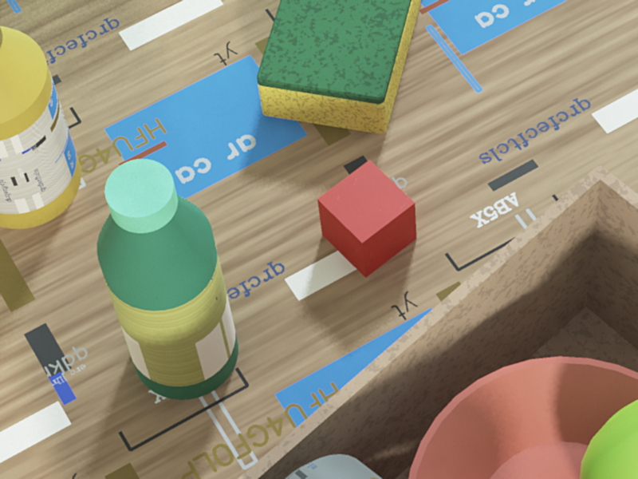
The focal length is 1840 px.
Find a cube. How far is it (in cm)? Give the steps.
Pixel: (368, 218)
Edge pixels: (340, 182), (395, 254)
Apparent size = √((395 − 340)² + (254 − 182)²) = 91 px
Actual size ≈ 4.8 cm
Distance from the camera = focal length × actual size / apparent size = 1840 × 4.8 / 91 = 97.1 cm
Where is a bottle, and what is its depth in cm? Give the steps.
Pixel: (166, 283)
Edge pixels: (111, 297), (218, 261)
Apparent size = √((218 − 111)² + (297 − 261)²) = 113 px
Actual size ≈ 5.2 cm
Distance from the camera = focal length × actual size / apparent size = 1840 × 5.2 / 113 = 84.7 cm
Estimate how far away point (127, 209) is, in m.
0.792
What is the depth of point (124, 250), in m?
0.814
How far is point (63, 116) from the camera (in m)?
0.946
